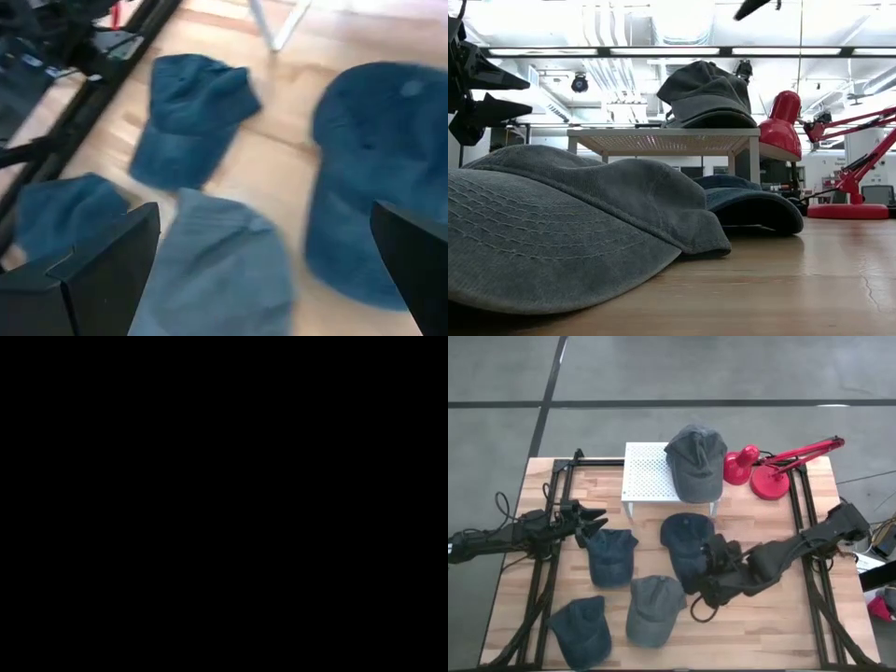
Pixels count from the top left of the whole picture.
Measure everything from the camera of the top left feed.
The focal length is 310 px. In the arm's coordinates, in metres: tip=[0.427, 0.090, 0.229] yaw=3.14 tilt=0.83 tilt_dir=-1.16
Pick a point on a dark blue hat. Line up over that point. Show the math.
Dark blue hat: at (395, 168)
Where the gripper would land: (344, 263)
Error right in the image ~ 0.057 m
Error up in the image ~ 0.086 m
Image right, in the arm's axes = (cos(yaw), sin(yaw)) = (cos(3.14), sin(3.14)) = (-1.000, 0.002)
Image up, in the arm's axes = (-sin(yaw), cos(yaw)) = (-0.002, -1.000)
Move = error right * image right + error up * image up = 0.057 * (-1.000, 0.002) + 0.086 * (-0.002, -1.000) = (-0.057, -0.086) m
New position = tip + move = (0.427, 0.090) + (-0.057, -0.086) = (0.370, 0.004) m
Length of the move = sqrt((-0.057)**2 + (-0.086)**2) = 0.103 m
Already lined up (within 0.02 m)? 0.103 >= 0.02, so no
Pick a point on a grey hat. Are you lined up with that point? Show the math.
Grey hat: at (214, 274)
Where the gripper would land: (344, 263)
Error right in the image ~ -0.125 m
Error up in the image ~ -0.009 m
Image right, in the arm's axes = (cos(yaw), sin(yaw)) = (cos(3.14), sin(3.14)) = (-1.000, 0.002)
Image up, in the arm's axes = (-sin(yaw), cos(yaw)) = (-0.002, -1.000)
Move = error right * image right + error up * image up = -0.125 * (-1.000, 0.002) + (-0.009) * (-0.002, -1.000) = (0.125, 0.009) m
New position = tip + move = (0.427, 0.090) + (0.125, 0.009) = (0.552, 0.099) m
Length of the move = sqrt(0.125**2 + 0.009**2) = 0.125 m
Lined up (within 0.02 m)? 0.125 >= 0.02, so no
